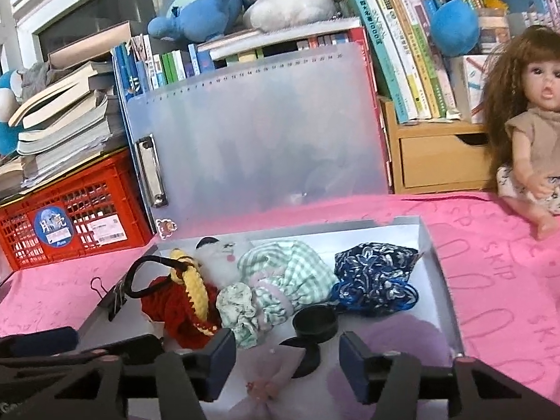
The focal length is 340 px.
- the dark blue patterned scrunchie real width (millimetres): 57
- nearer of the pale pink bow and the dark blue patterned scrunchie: pale pink bow
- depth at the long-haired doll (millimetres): 304
